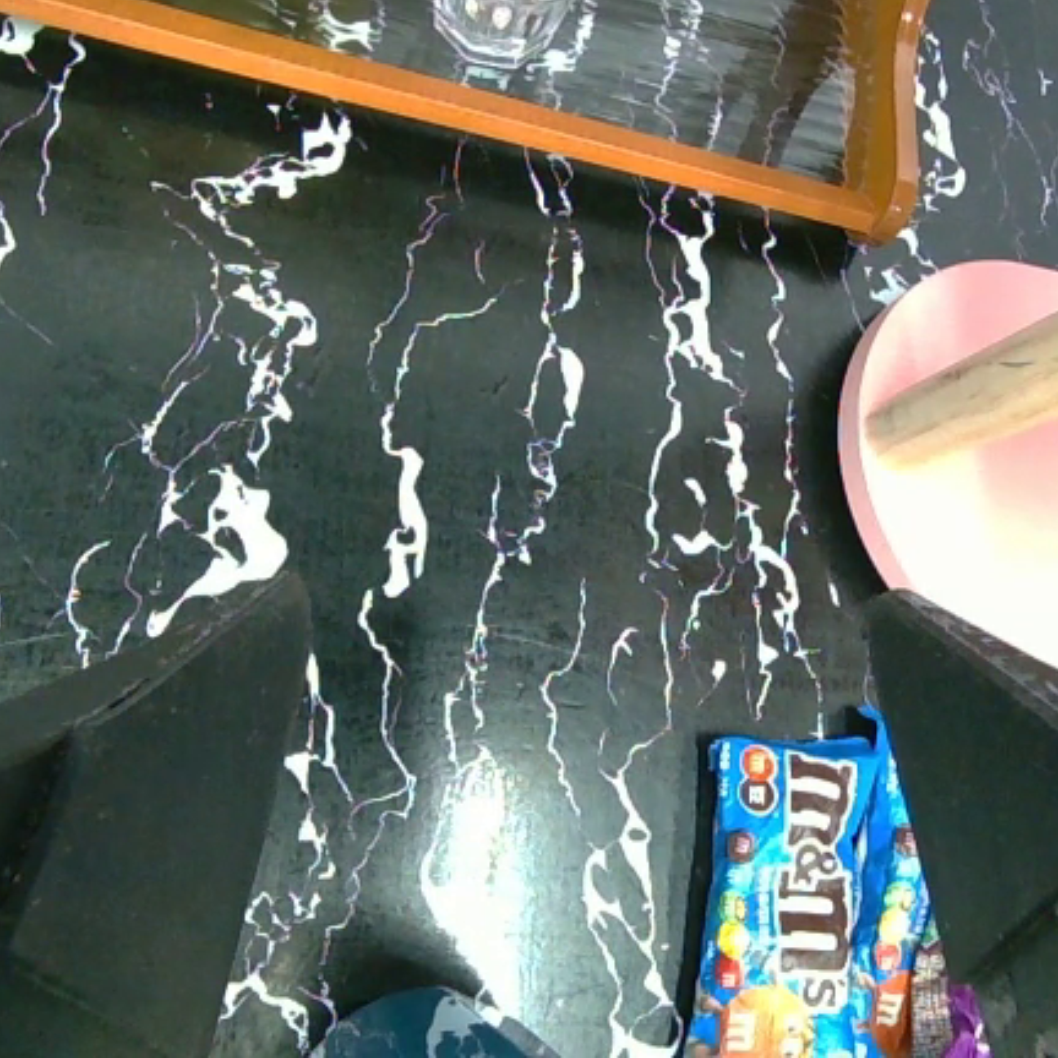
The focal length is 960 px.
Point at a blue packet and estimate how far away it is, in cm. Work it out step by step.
Location: (775, 995)
Edges: (711, 893), (858, 905)
Size in the image = √((858 - 711)² + (905 - 893)²) = 147 px
True size ≈ 5.1 cm
Distance from the camera = focal length × true size / size in the image = 960 × 5.1 / 147 = 33.3 cm
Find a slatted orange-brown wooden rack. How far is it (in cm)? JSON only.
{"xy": [735, 60], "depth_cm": 42.5}
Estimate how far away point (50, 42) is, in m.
0.327
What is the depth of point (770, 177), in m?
0.385
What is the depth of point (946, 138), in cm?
45.9
